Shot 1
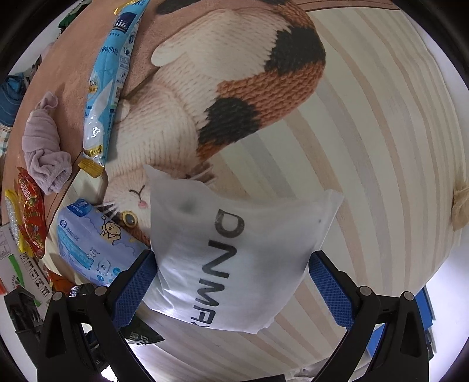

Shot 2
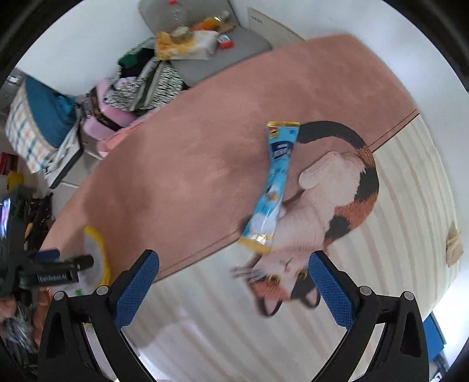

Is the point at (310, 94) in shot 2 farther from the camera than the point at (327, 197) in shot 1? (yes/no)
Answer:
yes
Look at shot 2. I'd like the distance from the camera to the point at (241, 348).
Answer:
22.5 centimeters
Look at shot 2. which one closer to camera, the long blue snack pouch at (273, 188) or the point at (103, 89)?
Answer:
the long blue snack pouch at (273, 188)
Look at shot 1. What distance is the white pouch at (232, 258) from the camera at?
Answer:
9.9 centimeters
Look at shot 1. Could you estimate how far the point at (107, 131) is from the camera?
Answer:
10.5 centimeters
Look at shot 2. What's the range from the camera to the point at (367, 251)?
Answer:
21.0 centimeters
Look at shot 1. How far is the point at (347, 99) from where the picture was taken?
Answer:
10.5 centimeters
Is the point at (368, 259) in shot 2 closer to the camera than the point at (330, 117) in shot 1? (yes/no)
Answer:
no
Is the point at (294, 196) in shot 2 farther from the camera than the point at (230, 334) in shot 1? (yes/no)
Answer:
yes
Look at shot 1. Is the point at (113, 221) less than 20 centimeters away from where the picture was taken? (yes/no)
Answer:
yes
